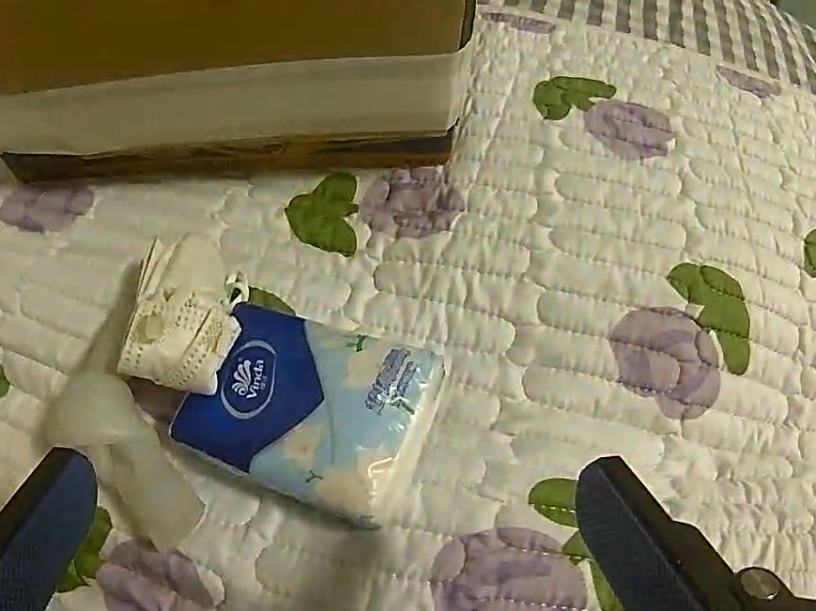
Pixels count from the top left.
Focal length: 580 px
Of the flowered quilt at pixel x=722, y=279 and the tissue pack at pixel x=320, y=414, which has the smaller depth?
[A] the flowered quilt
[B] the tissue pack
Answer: [B]
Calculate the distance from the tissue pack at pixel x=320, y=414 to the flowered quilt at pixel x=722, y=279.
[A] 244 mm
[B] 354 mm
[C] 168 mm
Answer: [C]
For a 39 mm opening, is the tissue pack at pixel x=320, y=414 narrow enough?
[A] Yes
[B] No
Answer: [B]
